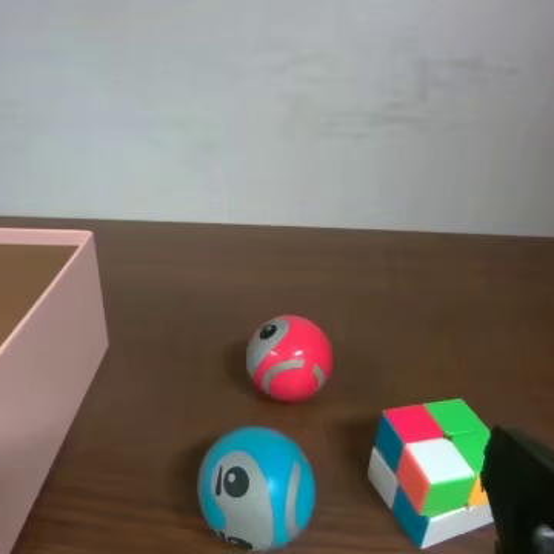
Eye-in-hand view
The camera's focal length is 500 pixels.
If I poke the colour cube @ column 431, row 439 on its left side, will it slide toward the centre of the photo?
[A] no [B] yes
A
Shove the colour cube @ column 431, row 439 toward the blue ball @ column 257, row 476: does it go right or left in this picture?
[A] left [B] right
A
